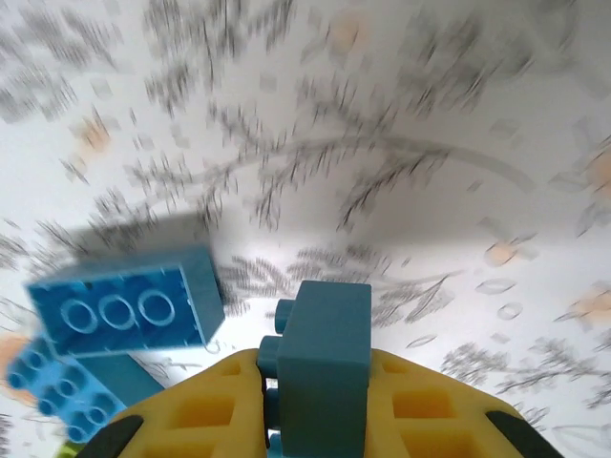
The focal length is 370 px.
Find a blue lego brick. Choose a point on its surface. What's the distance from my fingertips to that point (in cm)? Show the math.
Where the fingertips would meet: pixel (313, 370), depth ≈ 9.3 cm
Blue lego brick: pixel (154, 301), depth ≈ 13.2 cm
Forward = object depth - fingertip depth = 13.2 - 9.3 = 3.9 cm
Right of the fingertips ≈ -5.6 cm
Down from the fingertips ≈ -1.0 cm
Distance = √(forward² + right² + down²) = √(3.9² + (-5.6)² + (-1.0)²) = 6.9 cm
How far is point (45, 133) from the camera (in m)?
0.140
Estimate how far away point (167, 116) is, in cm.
13.1
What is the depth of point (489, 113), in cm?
11.6
